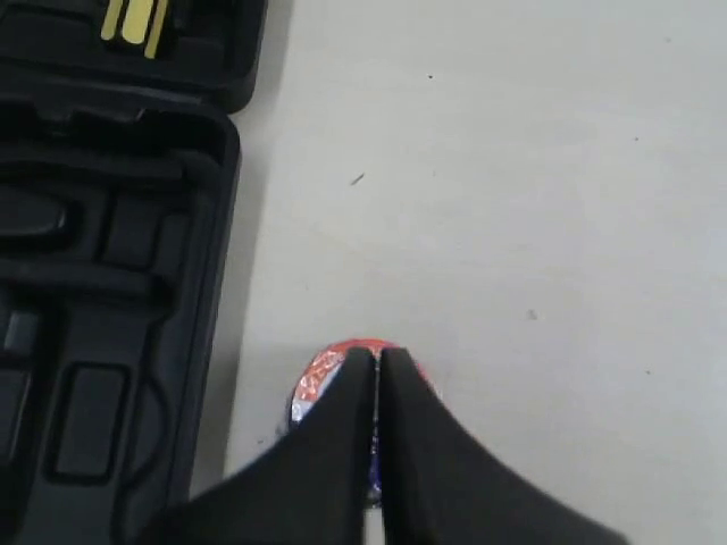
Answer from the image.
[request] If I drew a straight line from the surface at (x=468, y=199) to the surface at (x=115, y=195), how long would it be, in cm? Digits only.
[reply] 14.1
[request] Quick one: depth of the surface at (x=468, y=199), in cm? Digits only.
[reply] 24.4
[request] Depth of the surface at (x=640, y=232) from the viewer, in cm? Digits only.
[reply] 25.0
